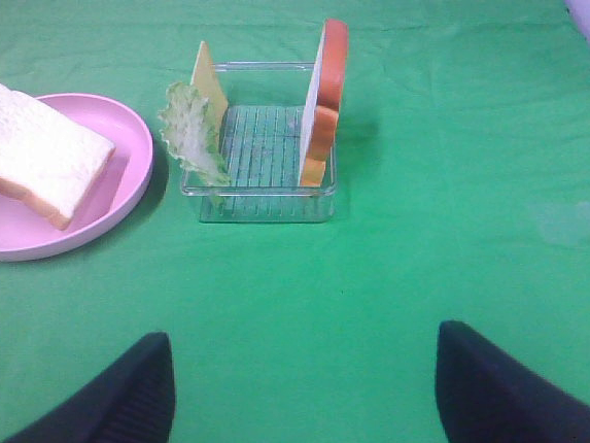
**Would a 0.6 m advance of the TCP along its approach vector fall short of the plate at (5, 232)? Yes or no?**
No

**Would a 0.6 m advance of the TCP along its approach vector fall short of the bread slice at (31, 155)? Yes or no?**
No

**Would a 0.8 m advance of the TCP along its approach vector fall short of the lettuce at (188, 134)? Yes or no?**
No

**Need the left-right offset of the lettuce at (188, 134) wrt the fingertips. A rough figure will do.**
0.09 m to the left to line up with the lettuce at (188, 134).

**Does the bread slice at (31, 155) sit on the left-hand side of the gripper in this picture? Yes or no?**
Yes

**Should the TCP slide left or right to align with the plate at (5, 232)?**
Looks like left.

